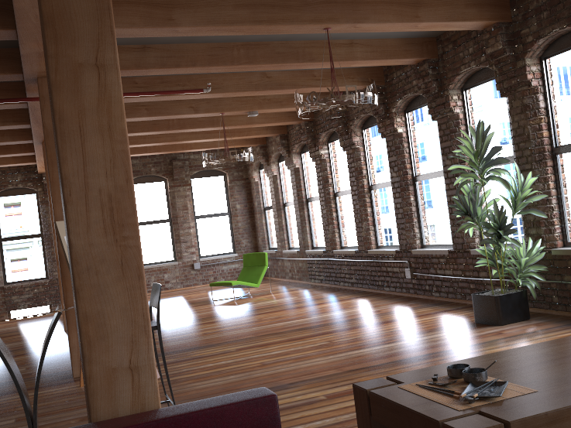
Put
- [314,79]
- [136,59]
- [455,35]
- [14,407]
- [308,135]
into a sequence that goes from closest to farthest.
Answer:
[14,407], [136,59], [455,35], [314,79], [308,135]

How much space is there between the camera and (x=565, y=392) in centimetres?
252

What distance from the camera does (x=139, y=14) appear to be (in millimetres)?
5939

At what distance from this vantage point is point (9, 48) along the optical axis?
6974mm

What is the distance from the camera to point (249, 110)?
1082cm

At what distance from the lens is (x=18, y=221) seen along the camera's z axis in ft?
51.6

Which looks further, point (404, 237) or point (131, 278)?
point (404, 237)

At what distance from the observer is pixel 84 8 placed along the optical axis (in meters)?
2.93

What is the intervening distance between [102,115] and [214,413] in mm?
1327

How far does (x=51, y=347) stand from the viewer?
952 cm

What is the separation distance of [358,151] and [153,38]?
193 inches

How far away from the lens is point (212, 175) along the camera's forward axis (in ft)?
56.4

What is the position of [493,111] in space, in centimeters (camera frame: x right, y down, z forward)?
(245, -121, 805)

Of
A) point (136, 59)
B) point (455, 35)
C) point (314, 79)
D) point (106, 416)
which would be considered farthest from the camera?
point (314, 79)

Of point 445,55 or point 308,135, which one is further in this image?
point 308,135

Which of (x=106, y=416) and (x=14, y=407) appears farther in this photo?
(x=14, y=407)

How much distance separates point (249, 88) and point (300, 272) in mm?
6025

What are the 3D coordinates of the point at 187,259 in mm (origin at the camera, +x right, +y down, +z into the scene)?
(-2367, 1110, 16735)

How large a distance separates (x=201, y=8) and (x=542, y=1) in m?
3.37

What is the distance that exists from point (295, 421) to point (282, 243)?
1100 centimetres

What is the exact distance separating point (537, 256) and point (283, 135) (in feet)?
25.7

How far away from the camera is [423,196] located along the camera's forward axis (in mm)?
9715

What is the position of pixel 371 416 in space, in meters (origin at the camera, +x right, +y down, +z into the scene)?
(0.37, 0.87, 2.93)
